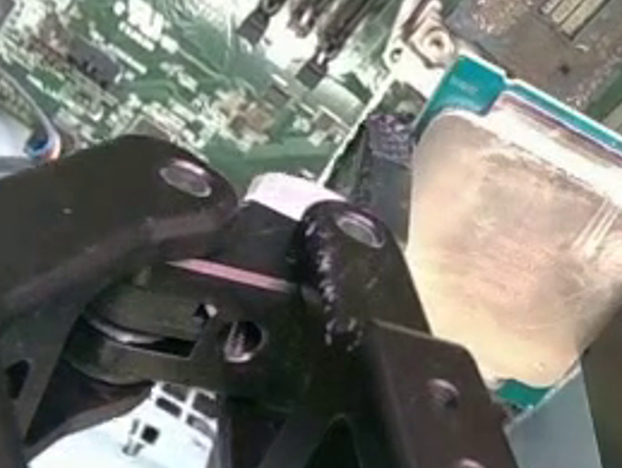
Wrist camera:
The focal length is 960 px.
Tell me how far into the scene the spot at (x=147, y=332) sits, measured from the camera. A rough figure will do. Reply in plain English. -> Approximately 11 cm.
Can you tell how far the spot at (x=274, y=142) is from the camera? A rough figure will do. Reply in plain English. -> It's about 31 cm away.
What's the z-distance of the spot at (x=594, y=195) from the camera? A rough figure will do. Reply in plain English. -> The camera is 14 cm from the spot at (x=594, y=195).
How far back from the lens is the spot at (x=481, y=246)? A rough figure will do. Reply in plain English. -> Estimated at 14 cm.
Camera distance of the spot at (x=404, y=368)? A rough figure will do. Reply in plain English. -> It's about 9 cm away.
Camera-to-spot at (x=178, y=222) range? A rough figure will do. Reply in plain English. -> It's roughly 10 cm from the lens.
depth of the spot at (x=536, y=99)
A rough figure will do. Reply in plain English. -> About 14 cm.
